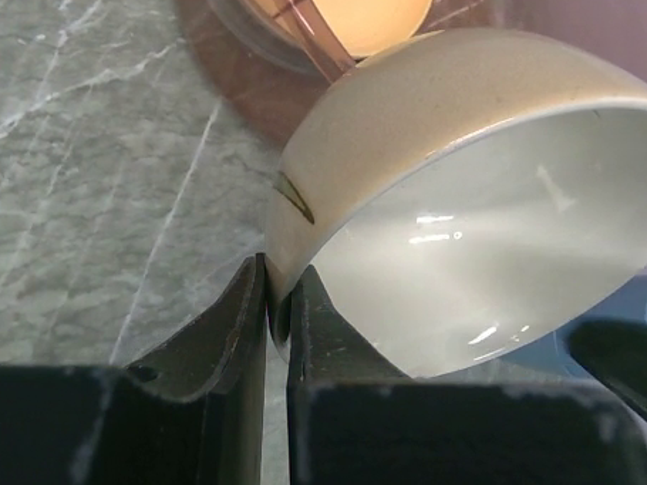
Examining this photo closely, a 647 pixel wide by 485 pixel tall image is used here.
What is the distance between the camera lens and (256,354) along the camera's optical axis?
87 mm

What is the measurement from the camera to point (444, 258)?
0.195 meters

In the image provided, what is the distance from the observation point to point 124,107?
35.1cm

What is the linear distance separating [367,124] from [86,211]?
0.891ft

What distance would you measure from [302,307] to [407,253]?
0.295 feet

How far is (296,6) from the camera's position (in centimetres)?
24.1

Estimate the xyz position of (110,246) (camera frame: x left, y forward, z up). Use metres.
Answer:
(0.133, 0.344, -0.003)

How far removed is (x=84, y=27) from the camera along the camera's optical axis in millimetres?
337

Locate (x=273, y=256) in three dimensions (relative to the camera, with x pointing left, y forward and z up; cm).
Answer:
(1.1, 12.7, -0.3)

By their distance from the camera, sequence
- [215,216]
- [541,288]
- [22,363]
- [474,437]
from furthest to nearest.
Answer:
[215,216], [22,363], [541,288], [474,437]

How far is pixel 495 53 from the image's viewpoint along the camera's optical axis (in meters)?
0.114

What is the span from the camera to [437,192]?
186 mm

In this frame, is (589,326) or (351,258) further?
(351,258)

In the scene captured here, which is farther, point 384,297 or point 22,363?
point 22,363

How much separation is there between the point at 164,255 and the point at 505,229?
9.49 inches

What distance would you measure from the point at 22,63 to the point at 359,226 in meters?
0.254

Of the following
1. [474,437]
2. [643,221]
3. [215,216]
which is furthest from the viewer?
[215,216]

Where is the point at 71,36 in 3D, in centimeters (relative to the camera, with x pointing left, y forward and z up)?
(15.7, 33.3, 12.8)

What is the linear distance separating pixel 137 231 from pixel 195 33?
145mm

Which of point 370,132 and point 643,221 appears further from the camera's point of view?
point 643,221

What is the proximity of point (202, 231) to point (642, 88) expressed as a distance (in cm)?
30.9

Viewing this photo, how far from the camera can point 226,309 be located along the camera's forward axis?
107 mm

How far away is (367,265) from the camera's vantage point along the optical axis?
185 millimetres
